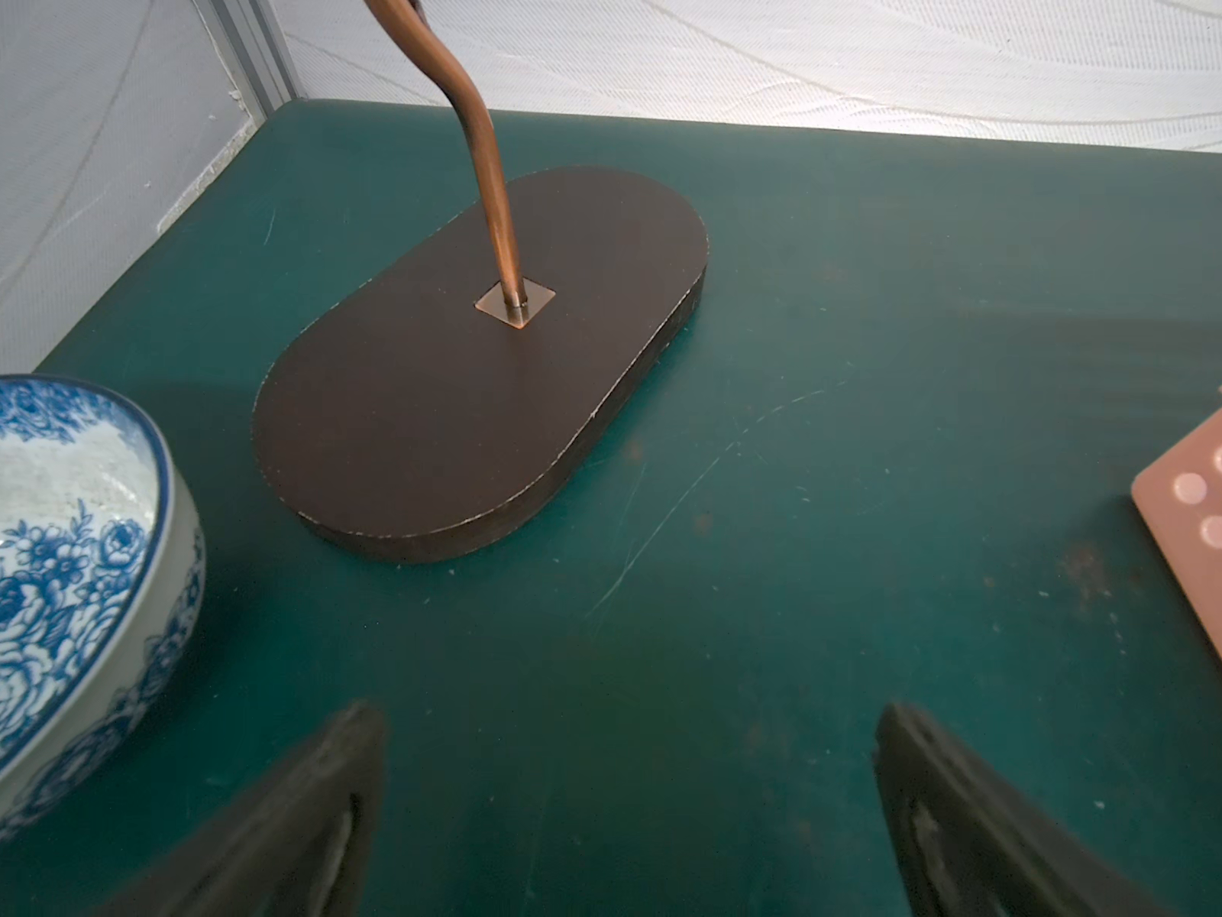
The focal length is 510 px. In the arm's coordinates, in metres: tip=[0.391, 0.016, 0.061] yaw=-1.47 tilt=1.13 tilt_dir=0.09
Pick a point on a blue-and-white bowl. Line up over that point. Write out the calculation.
Blue-and-white bowl: at (52, 513)
Spot straight below the gripper: (628, 775)
Offset right in the picture ≈ -0.175 m
Offset up in the picture ≈ 0.061 m
Picture right, in the arm's axes = (cos(yaw), sin(yaw)) = (cos(-1.47), sin(-1.47)) = (0.101, -0.995)
Picture up, in the arm's axes = (-sin(yaw), cos(yaw)) = (0.995, 0.101)
Move = offset right × picture right + offset up × picture up = -0.175 × (0.101, -0.995) + 0.061 × (0.995, 0.101) = (0.043, 0.180) m
Goal = tip + move = (0.391, 0.016) + (0.043, 0.180) = (0.434, 0.196) m
Distance to move = √(0.043² + 0.180²) = 0.185 m
Lined up to begin with (within 0.02 m)? 0.185 ≥ 0.02, so no
